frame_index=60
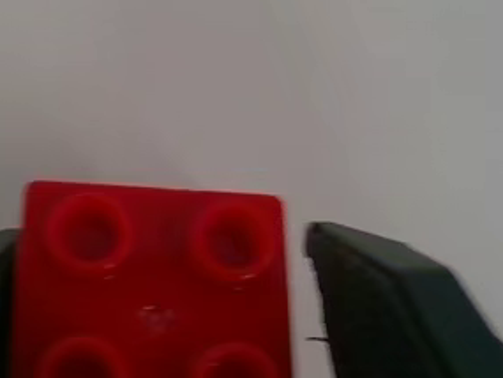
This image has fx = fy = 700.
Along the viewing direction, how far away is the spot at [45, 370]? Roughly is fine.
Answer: ~75mm.
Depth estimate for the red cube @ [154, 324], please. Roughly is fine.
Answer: ~81mm.
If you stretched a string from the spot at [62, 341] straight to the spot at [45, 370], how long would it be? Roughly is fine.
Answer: ~4mm.
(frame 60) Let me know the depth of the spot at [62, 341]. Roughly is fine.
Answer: ~76mm.
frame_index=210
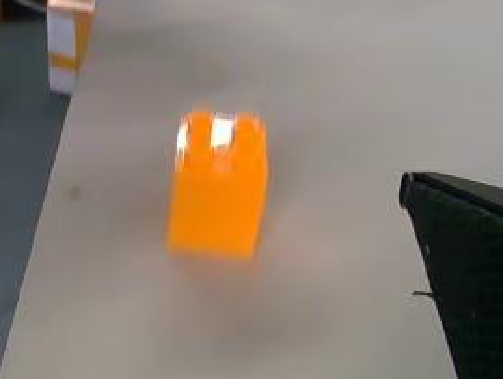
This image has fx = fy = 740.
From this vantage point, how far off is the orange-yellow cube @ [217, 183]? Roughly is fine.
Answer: ~245mm.
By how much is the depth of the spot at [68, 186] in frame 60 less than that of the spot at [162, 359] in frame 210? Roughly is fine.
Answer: 150mm.
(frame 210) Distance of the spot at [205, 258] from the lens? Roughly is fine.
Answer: ~269mm.
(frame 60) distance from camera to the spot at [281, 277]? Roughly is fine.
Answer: ~87mm.
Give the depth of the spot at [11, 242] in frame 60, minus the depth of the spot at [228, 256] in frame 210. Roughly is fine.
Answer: -186mm.
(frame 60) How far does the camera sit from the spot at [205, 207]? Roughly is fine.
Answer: ~86mm.
